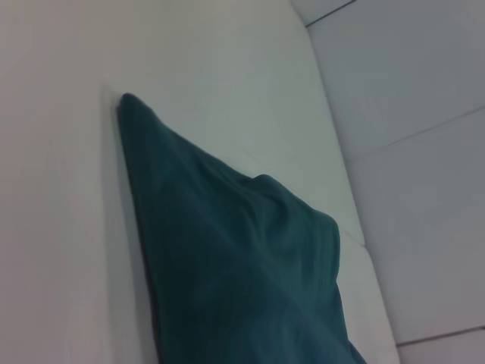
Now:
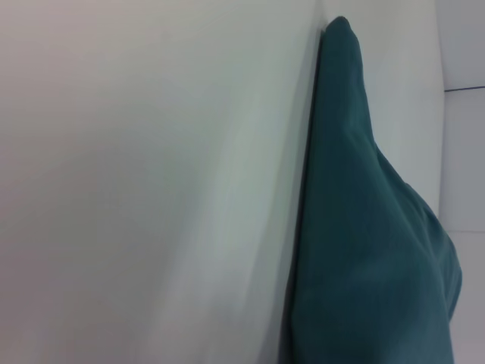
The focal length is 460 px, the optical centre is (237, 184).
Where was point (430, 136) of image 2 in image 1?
[299, 87]
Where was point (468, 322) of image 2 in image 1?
[395, 237]
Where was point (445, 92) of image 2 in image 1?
[308, 28]
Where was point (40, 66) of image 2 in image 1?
out of view
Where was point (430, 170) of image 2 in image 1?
[310, 120]
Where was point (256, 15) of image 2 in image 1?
out of view
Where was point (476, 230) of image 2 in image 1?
[375, 150]
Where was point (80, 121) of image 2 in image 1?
out of view
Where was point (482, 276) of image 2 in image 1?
[393, 190]
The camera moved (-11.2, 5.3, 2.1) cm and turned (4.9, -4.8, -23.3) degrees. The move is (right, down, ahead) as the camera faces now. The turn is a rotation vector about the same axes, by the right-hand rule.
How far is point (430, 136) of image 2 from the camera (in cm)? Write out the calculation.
Same point in image 1: (299, 87)
Lens distortion: small
Without the rotation = (299, 87) rotated by (-4.9, 4.8, 23.3) degrees = (363, 165)
Parallax in x = 363 - 430 = -67 px
Pixels from centre = 363 - 237 = 126 px
Depth = (focal length * move right - pixels from centre * move ahead) / parallax = (460 * (-11.2) - 126 * 2.1) / (-67) = (-5152 - 264.6) / (-67) = -5416.6 / (-67) = 80.8 cm
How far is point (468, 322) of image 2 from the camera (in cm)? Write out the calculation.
Same point in image 1: (395, 237)
Lens distortion: small
Without the rotation = (395, 237) rotated by (-4.9, 4.8, 23.3) degrees = (398, 348)
Parallax in x = 398 - 468 = -70 px
Pixels from centre = 398 - 237 = 161 px
Depth = (focal length * move right - pixels from centre * move ahead) / parallax = (460 * (-11.2) - 161 * 2.1) / (-70) = (-5152 - 338.1) / (-70) = -5490.1 / (-70) = 78.4 cm
